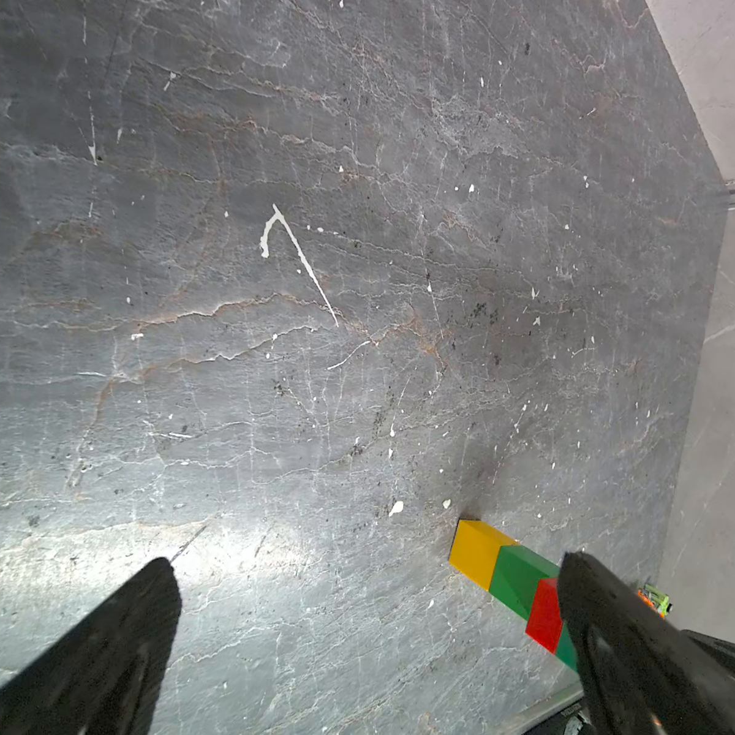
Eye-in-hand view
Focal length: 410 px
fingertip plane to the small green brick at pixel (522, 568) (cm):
11.8
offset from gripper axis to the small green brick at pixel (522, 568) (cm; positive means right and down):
(+9.8, +15.2)
